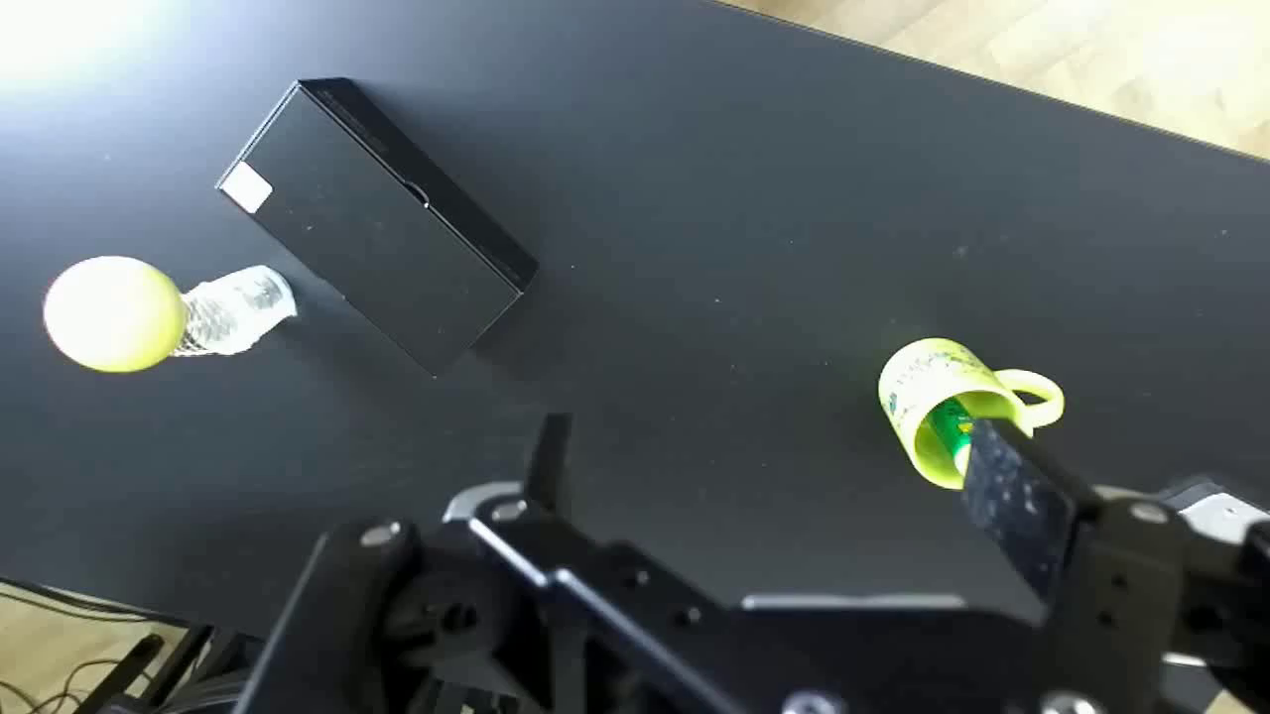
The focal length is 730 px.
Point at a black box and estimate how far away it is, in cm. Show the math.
Pixel: (332, 179)
Endpoints: (266, 119), (495, 318)
Apparent size = sqrt((495 - 266)^2 + (318 - 119)^2) = 303 px
Actual size ≈ 20.0 cm
Distance from the camera = focal length * actual size / apparent size = 730 * 20.0 / 303 = 48.2 cm
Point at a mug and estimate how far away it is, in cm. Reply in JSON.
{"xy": [933, 373], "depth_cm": 54.4}
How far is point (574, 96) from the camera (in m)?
0.54
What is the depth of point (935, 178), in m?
0.55
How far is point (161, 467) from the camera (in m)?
0.69
